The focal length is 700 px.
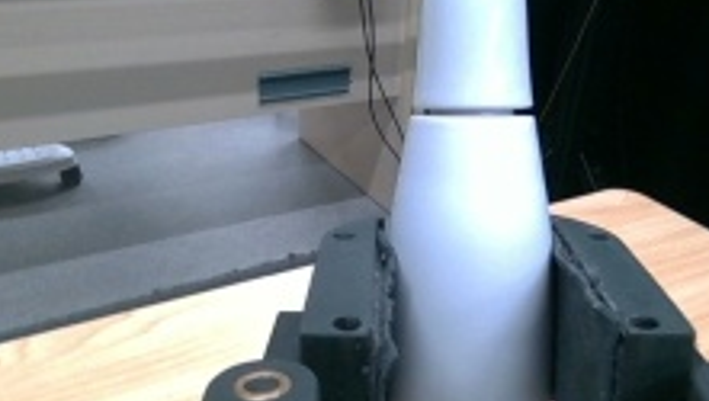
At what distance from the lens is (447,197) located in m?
0.09

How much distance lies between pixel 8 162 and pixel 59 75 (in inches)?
20.16

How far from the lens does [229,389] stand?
0.07 m

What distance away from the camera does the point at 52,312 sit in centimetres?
131.0

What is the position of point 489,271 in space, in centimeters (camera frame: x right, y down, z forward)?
(1.7, 0.9, 8.8)

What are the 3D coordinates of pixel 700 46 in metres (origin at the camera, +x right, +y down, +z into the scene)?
(0.619, -0.275, 1.223)

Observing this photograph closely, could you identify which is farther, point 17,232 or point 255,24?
point 17,232

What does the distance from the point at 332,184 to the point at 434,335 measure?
1735 mm

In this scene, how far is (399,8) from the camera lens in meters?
1.49

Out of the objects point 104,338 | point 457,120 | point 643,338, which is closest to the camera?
point 643,338

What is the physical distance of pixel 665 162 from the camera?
4.383 feet

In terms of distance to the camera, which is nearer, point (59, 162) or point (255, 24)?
point (255, 24)

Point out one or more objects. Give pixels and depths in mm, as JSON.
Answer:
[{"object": "toothbrush", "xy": [469, 335], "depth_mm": 88}]

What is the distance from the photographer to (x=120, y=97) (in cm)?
130.5

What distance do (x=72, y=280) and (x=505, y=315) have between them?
144.0 cm

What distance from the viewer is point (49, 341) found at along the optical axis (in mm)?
391

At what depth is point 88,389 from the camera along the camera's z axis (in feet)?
1.18

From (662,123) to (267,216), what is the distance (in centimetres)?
88.7
